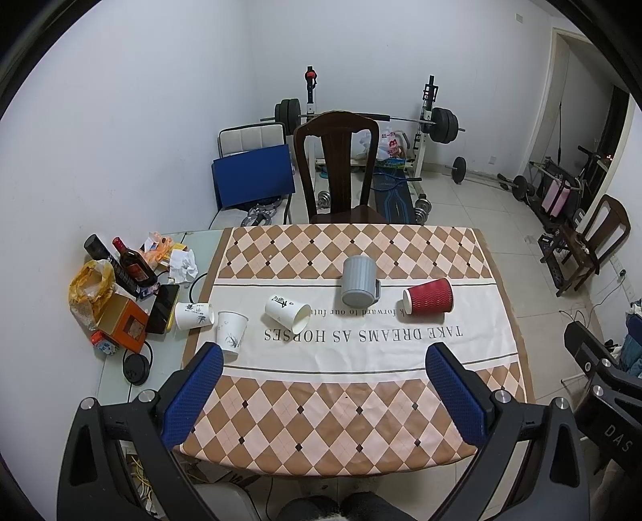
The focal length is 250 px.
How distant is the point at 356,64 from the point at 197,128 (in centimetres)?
151.1

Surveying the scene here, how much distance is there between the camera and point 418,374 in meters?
0.479

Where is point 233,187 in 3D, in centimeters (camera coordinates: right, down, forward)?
(-50.2, -47.4, 126.3)

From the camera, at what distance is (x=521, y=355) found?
1.531 ft

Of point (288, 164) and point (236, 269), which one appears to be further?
point (288, 164)

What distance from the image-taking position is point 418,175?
2.059 meters

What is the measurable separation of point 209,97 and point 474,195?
2.460m

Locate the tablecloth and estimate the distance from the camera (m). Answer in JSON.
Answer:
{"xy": [360, 312], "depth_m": 0.580}

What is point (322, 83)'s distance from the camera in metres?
1.685

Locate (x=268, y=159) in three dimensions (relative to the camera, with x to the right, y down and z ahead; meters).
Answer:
(-0.299, -0.615, 1.225)

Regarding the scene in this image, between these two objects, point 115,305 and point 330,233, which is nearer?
point 115,305

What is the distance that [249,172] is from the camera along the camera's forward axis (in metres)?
1.242

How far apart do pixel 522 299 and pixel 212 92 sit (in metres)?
2.387

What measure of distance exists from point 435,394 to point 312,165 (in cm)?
209.5

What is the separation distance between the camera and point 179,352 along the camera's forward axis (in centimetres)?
51.8

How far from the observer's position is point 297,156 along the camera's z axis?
3.426ft

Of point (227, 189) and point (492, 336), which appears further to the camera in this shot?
point (227, 189)

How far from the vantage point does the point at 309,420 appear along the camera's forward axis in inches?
16.99
